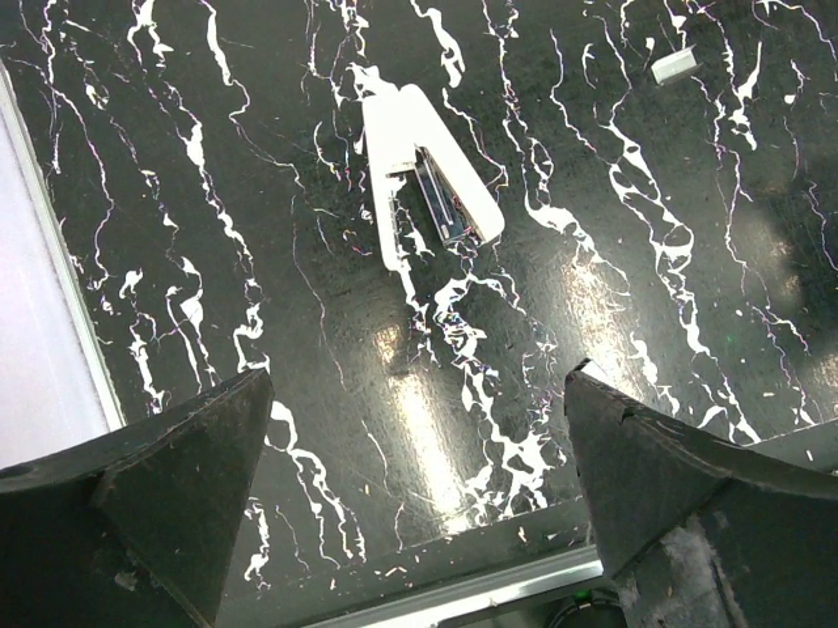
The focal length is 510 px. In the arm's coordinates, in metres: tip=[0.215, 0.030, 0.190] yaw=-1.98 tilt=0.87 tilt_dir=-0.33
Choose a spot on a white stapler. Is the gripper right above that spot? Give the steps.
White stapler: at (409, 138)
Where the gripper would land: (443, 349)
Error right in the image: about -0.020 m
Error up in the image: about 0.126 m
Image right, in the arm's axes = (cos(yaw), sin(yaw)) = (cos(-1.98), sin(-1.98)) = (-0.398, -0.917)
Image up, in the arm's axes = (-sin(yaw), cos(yaw)) = (0.917, -0.398)
Move = error right * image right + error up * image up = -0.020 * (-0.398, -0.917) + 0.126 * (0.917, -0.398) = (0.124, -0.032) m
New position = tip + move = (0.215, 0.030) + (0.124, -0.032) = (0.339, -0.002) m
Length of the move = sqrt(0.124^2 + (-0.032)^2) = 0.128 m
Lined up (within 0.02 m)? 0.128 >= 0.02, so no
